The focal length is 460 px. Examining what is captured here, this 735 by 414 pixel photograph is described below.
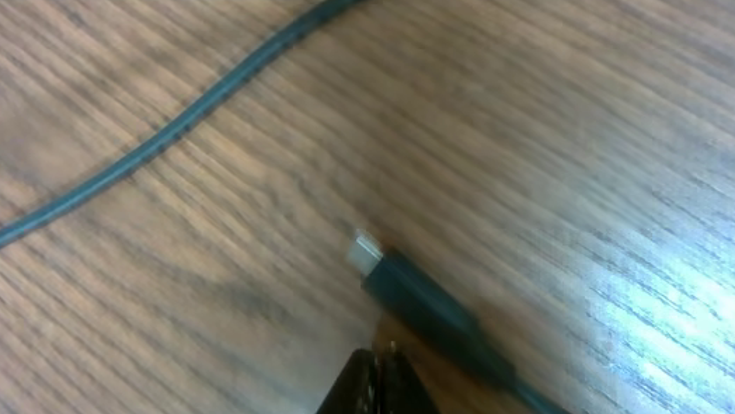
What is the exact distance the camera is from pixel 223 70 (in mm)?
114

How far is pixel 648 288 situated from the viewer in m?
0.09

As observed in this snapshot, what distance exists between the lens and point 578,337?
0.09 meters

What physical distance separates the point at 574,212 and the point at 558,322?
0.91 inches

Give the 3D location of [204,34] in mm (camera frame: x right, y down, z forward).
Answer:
(-41, -43, 115)

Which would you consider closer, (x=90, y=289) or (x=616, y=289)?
(x=616, y=289)

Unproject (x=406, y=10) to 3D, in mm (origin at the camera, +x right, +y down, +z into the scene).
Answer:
(9, -44, 103)

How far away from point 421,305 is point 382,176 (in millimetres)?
30

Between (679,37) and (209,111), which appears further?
(209,111)

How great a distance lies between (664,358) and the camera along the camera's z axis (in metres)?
0.09

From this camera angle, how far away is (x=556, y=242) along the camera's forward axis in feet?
0.31

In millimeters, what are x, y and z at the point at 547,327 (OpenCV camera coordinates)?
(38, 25, 94)

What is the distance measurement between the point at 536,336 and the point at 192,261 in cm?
8.3

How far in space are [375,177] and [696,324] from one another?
0.07 metres

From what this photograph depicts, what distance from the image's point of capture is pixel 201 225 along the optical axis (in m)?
0.11

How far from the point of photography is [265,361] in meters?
0.11

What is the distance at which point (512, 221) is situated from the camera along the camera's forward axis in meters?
0.10

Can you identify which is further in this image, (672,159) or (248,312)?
(248,312)

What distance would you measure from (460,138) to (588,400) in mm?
61

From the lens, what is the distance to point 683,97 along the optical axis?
0.09m

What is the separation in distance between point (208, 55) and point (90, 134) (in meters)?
0.04
